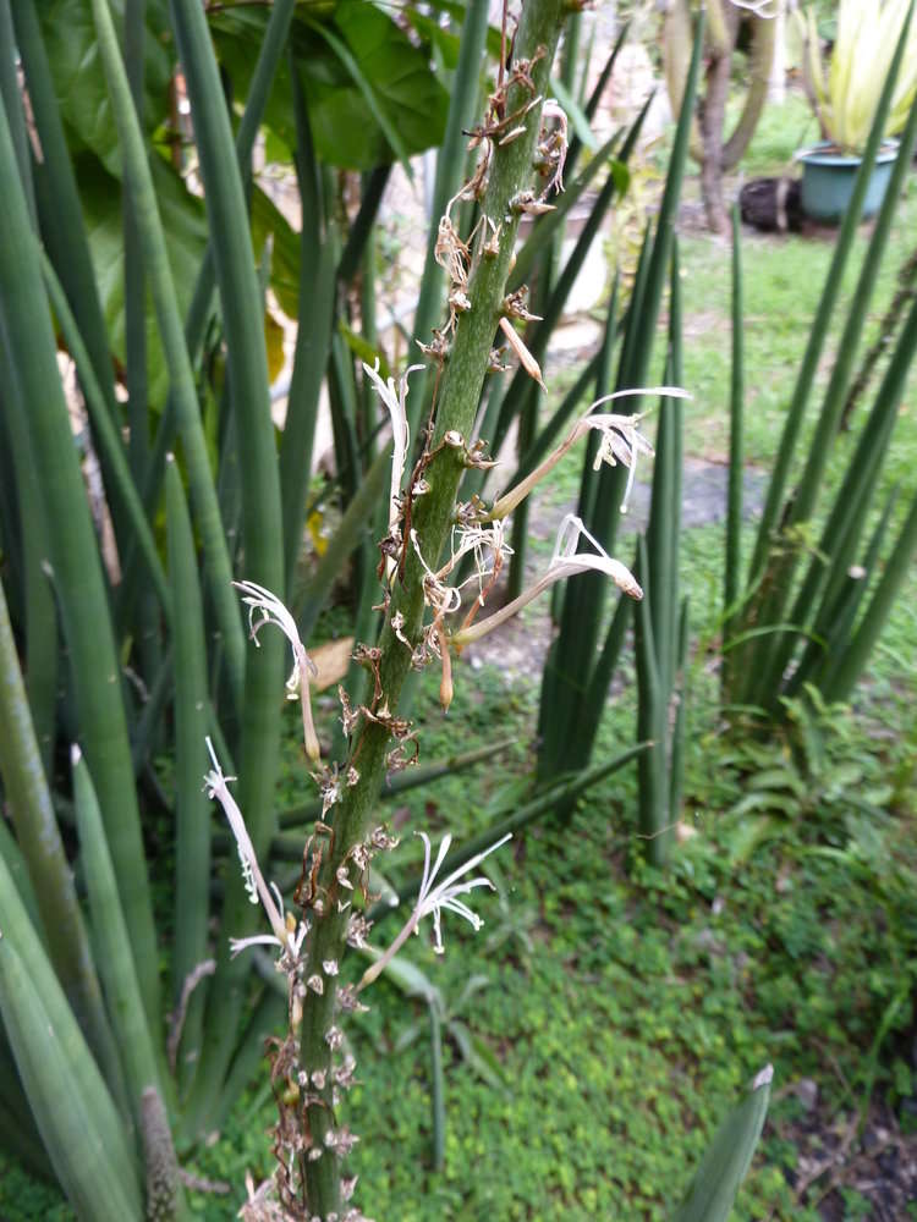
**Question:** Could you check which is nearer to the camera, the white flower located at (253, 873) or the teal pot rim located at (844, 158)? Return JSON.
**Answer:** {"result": "white flower"}

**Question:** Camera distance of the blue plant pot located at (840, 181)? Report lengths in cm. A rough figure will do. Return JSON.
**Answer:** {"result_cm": 394}

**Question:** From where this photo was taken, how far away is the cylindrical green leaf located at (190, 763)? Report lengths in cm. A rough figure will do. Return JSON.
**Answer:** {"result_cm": 92}

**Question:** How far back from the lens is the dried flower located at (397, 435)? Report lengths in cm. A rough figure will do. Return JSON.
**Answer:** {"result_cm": 56}

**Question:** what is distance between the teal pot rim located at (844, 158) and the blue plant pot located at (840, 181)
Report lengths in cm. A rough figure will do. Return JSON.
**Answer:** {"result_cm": 13}

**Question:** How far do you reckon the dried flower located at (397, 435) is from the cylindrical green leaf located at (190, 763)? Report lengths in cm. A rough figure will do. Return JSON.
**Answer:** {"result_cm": 43}

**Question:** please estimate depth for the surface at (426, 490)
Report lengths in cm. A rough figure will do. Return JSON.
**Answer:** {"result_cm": 53}

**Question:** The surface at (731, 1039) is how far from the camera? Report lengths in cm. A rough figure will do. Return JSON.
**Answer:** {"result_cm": 131}

